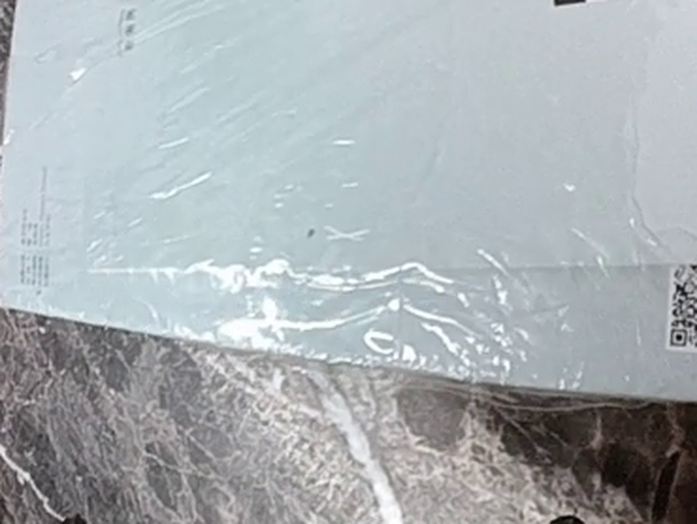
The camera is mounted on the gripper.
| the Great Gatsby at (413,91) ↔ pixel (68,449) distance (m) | 0.160 |
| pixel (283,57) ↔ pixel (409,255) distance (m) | 0.046 |
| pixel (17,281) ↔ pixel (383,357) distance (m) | 0.119 |
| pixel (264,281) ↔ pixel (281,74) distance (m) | 0.040 |
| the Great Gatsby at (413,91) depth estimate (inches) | 4.2 |
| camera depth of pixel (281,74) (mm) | 121 |
